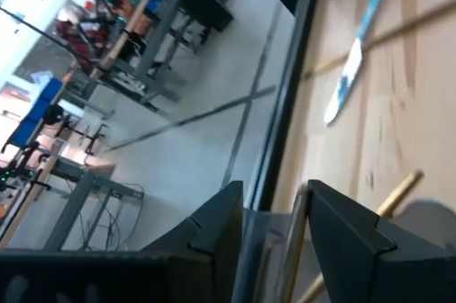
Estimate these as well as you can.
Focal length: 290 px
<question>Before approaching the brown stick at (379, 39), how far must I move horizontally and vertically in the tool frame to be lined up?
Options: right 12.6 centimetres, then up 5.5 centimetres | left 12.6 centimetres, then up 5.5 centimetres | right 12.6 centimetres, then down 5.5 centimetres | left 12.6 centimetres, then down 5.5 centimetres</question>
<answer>right 12.6 centimetres, then up 5.5 centimetres</answer>
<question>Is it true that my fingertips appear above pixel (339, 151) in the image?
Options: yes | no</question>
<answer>no</answer>
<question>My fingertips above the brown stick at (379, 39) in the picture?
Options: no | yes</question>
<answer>no</answer>
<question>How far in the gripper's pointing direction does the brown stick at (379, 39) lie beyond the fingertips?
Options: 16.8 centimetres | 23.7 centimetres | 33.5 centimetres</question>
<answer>23.7 centimetres</answer>
